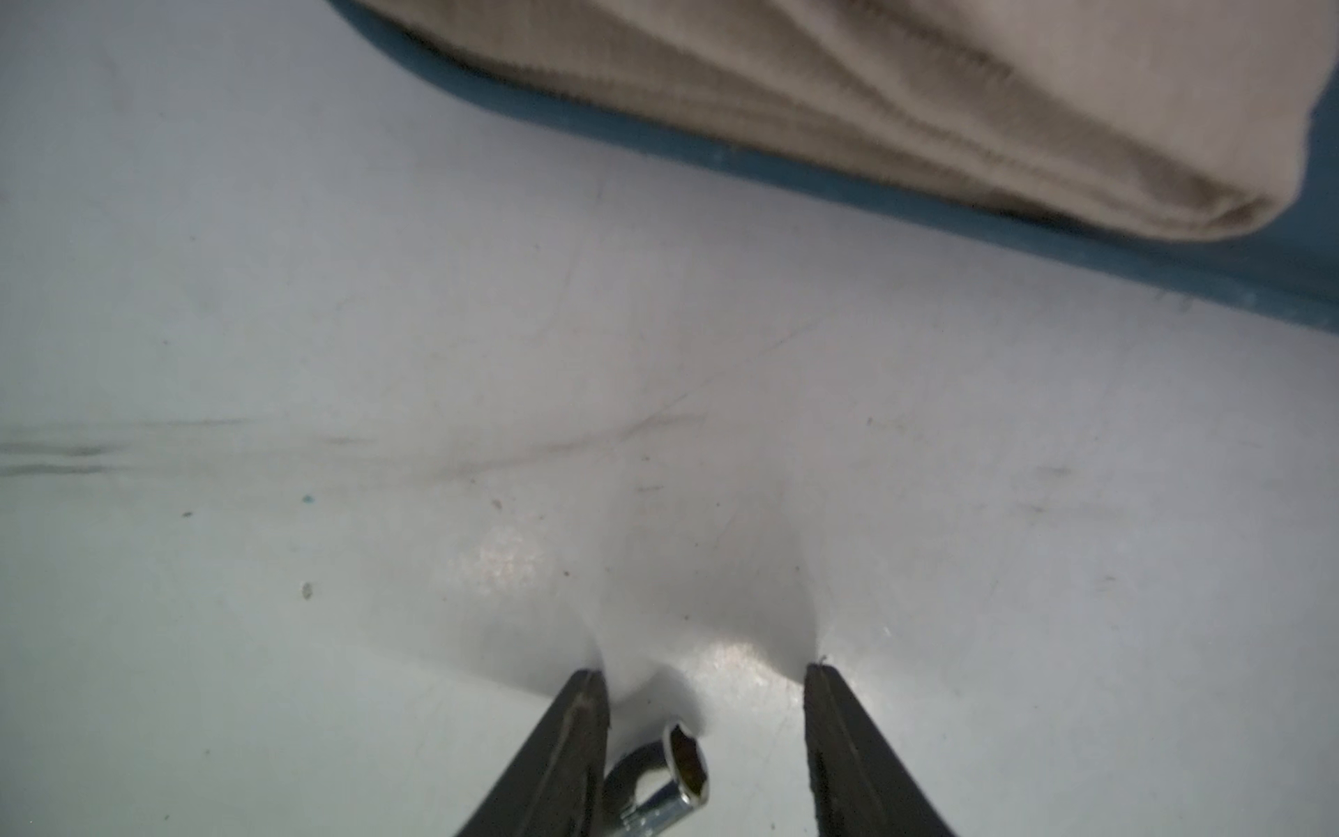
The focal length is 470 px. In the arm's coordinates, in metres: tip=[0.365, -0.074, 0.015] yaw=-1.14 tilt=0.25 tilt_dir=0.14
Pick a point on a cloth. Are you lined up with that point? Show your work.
Cloth: pixel (1123, 114)
Spot straight below the gripper: (686, 675)
Offset right in the image ≈ 0.048 m
Offset up in the image ≈ 0.089 m
Image right, in the arm's axes = (cos(yaw), sin(yaw)) = (cos(-1.14), sin(-1.14)) = (0.418, -0.909)
Image up, in the arm's axes = (-sin(yaw), cos(yaw)) = (0.909, 0.418)
Move = offset right * image right + offset up * image up = 0.048 * (0.418, -0.909) + 0.089 * (0.909, 0.418) = (0.101, -0.006) m
Goal = tip + move = (0.365, -0.074) + (0.101, -0.006) = (0.466, -0.080) m
Length of the move = sqrt(0.101^2 + (-0.006)^2) = 0.101 m
Lined up (within 0.02 m)? 0.101 >= 0.02, so no
